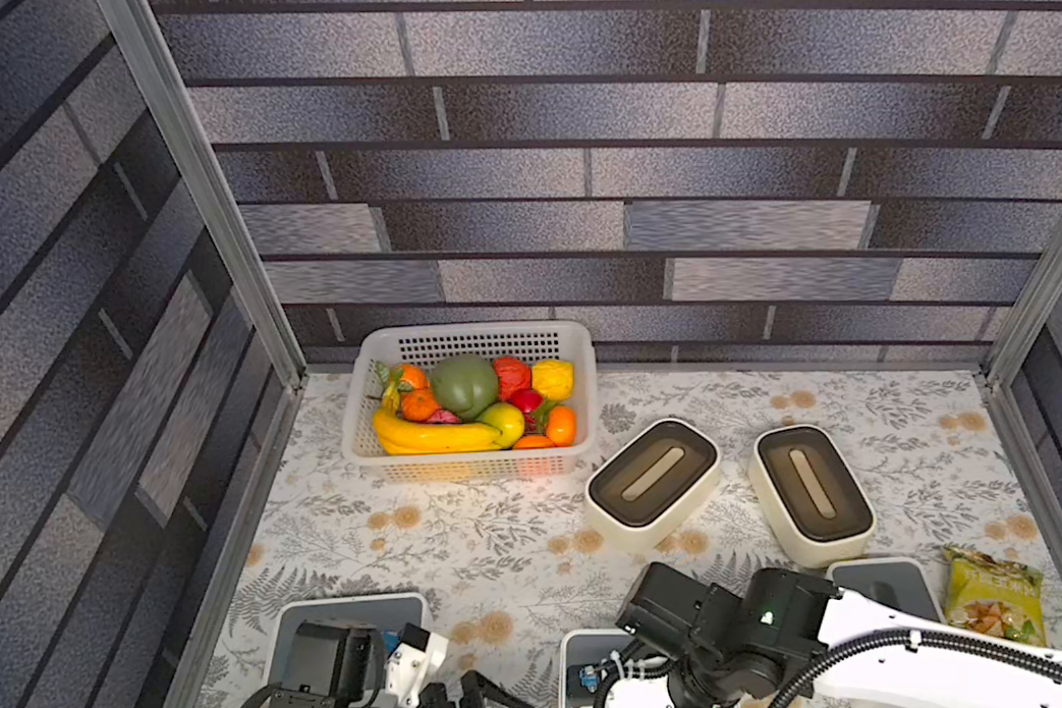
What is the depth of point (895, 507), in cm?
106.7
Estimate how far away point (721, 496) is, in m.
1.077
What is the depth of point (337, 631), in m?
0.570
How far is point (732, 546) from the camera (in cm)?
102.4
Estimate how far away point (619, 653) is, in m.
0.629
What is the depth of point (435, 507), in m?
1.064
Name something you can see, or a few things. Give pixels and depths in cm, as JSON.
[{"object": "white plastic fruit basket", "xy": [430, 399], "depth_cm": 109.7}, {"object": "orange toy fruit", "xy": [561, 424], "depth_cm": 108.5}, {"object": "yellow-green toy lemon", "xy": [505, 416], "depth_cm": 106.1}, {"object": "yellow toy banana", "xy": [397, 437], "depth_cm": 102.0}]
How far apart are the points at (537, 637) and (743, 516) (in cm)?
33.6
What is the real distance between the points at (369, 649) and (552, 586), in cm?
40.3
